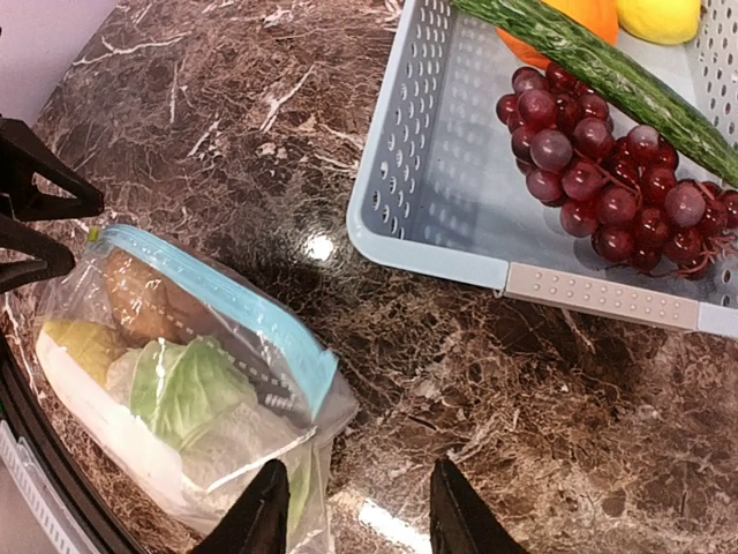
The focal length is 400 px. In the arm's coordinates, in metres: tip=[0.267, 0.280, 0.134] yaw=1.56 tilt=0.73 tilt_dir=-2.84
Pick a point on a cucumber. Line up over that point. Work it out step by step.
Cucumber: at (597, 64)
Spot straight below the gripper: (419, 422)
Error right in the image ~ 0.111 m
Error up in the image ~ 0.168 m
Image right, in the arm's axes = (cos(yaw), sin(yaw)) = (cos(1.56), sin(1.56)) = (0.011, 1.000)
Image up, in the arm's axes = (-sin(yaw), cos(yaw)) = (-1.000, 0.011)
Move = error right * image right + error up * image up = 0.111 * (0.011, 1.000) + 0.168 * (-1.000, 0.011) = (-0.167, 0.113) m
Goal = tip + move = (0.267, 0.280) + (-0.167, 0.113) = (0.100, 0.393) m
Distance to move = sqrt((-0.167)**2 + 0.113**2) = 0.202 m
Lined up already (within 0.02 m)? 0.202 >= 0.02, so no
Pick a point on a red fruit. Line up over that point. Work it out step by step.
Red fruit: at (652, 227)
Spot straight below the gripper: (419, 422)
Error right in the image ~ 0.122 m
Error up in the image ~ 0.085 m
Image right, in the arm's axes = (cos(yaw), sin(yaw)) = (cos(1.56), sin(1.56)) = (0.011, 1.000)
Image up, in the arm's axes = (-sin(yaw), cos(yaw)) = (-1.000, 0.011)
Move = error right * image right + error up * image up = 0.122 * (0.011, 1.000) + 0.085 * (-1.000, 0.011) = (-0.084, 0.123) m
Goal = tip + move = (0.267, 0.280) + (-0.084, 0.123) = (0.183, 0.403) m
Distance to move = sqrt((-0.084)**2 + 0.123**2) = 0.149 m
Lined up already (within 0.02 m)? 0.149 >= 0.02, so no
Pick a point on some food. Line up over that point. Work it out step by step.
Food: at (601, 22)
Spot straight below the gripper: (419, 422)
Error right in the image ~ 0.129 m
Error up in the image ~ 0.208 m
Image right, in the arm's axes = (cos(yaw), sin(yaw)) = (cos(1.56), sin(1.56)) = (0.011, 1.000)
Image up, in the arm's axes = (-sin(yaw), cos(yaw)) = (-1.000, 0.011)
Move = error right * image right + error up * image up = 0.129 * (0.011, 1.000) + 0.208 * (-1.000, 0.011) = (-0.207, 0.131) m
Goal = tip + move = (0.267, 0.280) + (-0.207, 0.131) = (0.060, 0.411) m
Distance to move = sqrt((-0.207)**2 + 0.131**2) = 0.245 m
Lined up already (within 0.02 m)? 0.245 >= 0.02, so no
